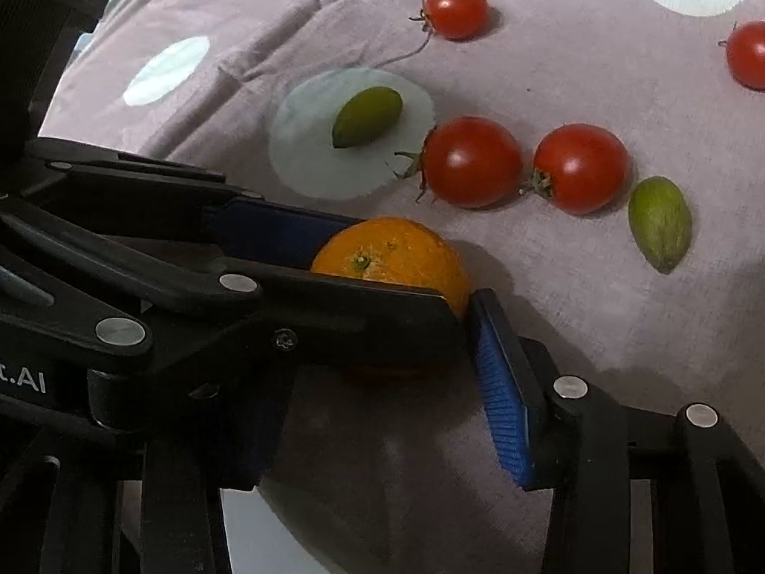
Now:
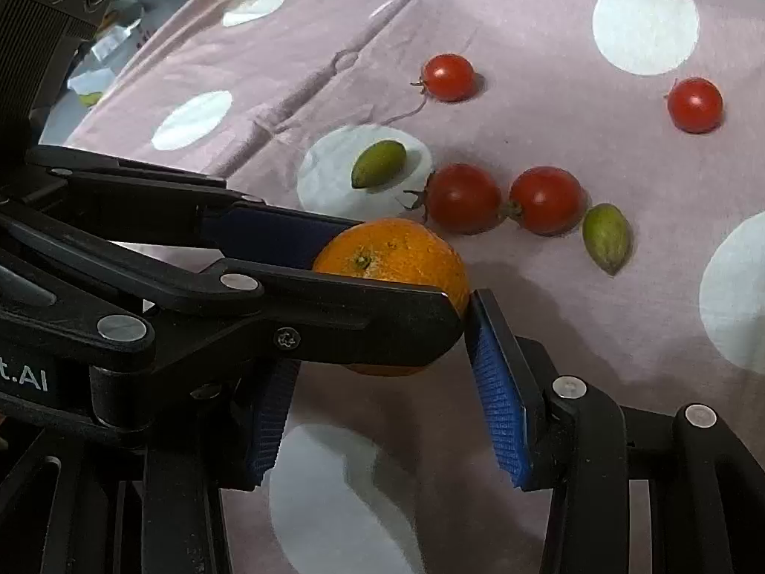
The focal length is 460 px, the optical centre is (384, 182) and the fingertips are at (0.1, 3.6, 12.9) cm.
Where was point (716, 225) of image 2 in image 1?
out of view
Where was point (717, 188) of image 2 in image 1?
out of view
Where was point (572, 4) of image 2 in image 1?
out of view
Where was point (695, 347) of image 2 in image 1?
out of view
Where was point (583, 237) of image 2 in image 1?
[629, 221]
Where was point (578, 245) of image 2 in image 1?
[623, 232]
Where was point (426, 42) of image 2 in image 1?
out of view
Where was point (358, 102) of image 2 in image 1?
[346, 41]
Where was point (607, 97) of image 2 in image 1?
[652, 41]
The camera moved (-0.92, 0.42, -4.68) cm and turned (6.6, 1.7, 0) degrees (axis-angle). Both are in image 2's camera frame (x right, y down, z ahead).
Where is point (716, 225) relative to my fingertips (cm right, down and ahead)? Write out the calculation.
Same point in image 1: out of view, so can't triangulate
Depth by eye ≈ 14.8 cm
Right of the camera ≈ 13.2 cm
Down from the camera ≈ 1.7 cm
From the fingertips = (right, down, depth) − fingertips = (13.2, 1.7, 14.8) − (0.1, 3.6, 12.9) = (13.1, -1.9, 1.9) cm
Between the fingers? no
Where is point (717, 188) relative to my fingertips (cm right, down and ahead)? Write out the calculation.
Same point in image 1: out of view, so can't triangulate
Depth by eye ≈ 15.9 cm
Right of the camera ≈ 14.2 cm
Down from the camera ≈ 0.2 cm
From the fingertips = (right, down, depth) − fingertips = (14.2, 0.2, 15.9) − (0.1, 3.6, 12.9) = (14.1, -3.4, 3.0) cm
Between the fingers? no
